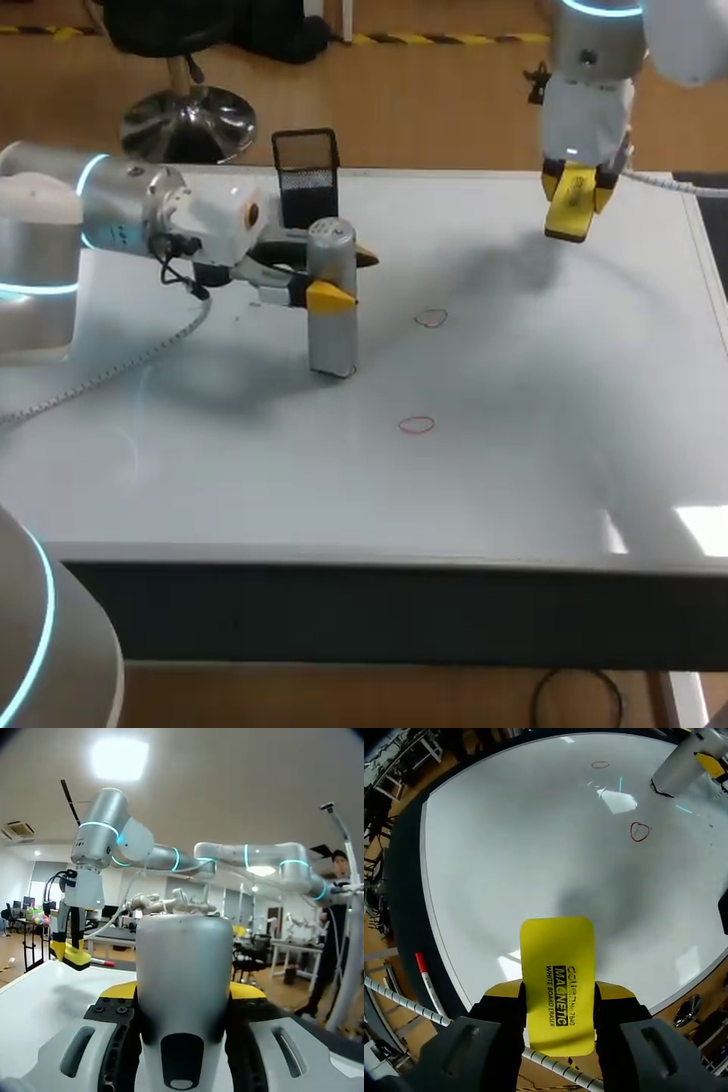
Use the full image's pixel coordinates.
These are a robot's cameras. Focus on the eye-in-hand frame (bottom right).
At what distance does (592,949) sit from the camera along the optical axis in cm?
9.4

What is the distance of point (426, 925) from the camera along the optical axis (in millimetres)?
223

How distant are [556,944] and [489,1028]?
2.45 inches

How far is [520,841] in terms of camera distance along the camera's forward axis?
0.651 feet

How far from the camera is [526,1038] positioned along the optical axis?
18.3 centimetres

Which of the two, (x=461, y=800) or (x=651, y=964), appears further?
(x=461, y=800)

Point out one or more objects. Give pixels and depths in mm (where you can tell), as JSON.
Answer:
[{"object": "yellow eraser", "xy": [557, 956], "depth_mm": 94}, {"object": "probe", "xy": [676, 767]}]

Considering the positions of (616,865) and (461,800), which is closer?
(616,865)

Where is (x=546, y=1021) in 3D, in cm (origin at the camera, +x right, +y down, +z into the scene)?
(-0.1, 7.1, 8.4)

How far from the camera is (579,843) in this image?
0.620 feet

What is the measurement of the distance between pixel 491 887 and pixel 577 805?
165 millimetres

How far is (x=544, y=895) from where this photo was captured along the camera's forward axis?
7.61 inches

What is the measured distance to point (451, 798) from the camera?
0.221 metres

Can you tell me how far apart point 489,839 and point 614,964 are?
24.1cm

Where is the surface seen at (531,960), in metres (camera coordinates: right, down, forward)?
(-0.009, 0.031, 0.094)

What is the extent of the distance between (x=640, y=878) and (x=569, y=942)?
5.84 inches

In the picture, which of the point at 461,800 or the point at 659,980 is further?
the point at 461,800

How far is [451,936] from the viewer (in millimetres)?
210
